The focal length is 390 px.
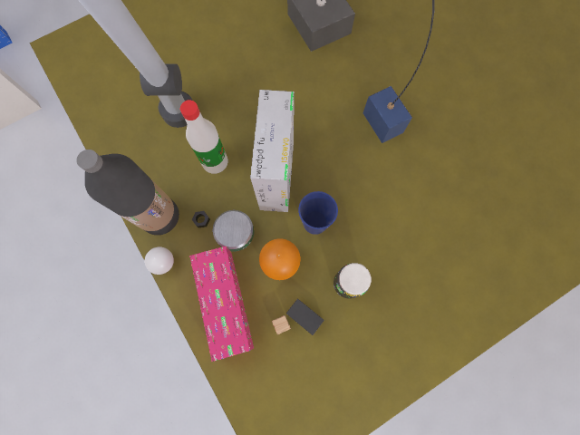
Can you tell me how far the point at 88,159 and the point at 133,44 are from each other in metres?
0.21

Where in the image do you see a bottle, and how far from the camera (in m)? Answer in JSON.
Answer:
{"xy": [204, 139], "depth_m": 0.732}

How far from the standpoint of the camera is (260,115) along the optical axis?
0.69 m

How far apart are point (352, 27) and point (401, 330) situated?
2.425ft

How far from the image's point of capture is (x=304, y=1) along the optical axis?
0.92 m

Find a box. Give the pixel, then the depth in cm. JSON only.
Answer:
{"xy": [273, 149], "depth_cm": 67.4}

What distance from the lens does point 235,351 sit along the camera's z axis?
71.1cm

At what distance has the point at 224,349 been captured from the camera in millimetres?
712

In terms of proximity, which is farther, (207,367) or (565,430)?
(565,430)

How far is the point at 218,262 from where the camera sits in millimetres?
754

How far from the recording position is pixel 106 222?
1.60m

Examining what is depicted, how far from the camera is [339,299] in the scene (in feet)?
2.64

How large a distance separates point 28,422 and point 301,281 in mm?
1299

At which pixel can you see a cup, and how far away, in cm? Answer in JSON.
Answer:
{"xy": [317, 211], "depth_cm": 84.9}

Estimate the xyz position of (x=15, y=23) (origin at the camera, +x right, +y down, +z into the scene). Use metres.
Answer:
(-1.321, -0.937, 1.862)

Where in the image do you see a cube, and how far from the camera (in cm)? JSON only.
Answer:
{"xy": [281, 324], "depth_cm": 76.5}

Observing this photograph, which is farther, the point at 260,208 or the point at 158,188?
the point at 260,208

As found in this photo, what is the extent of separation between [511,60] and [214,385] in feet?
3.34

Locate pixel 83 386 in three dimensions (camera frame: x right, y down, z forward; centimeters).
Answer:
(-76.9, 63.0, 144.1)

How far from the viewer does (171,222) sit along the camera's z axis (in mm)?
821

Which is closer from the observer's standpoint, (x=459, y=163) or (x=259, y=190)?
(x=259, y=190)
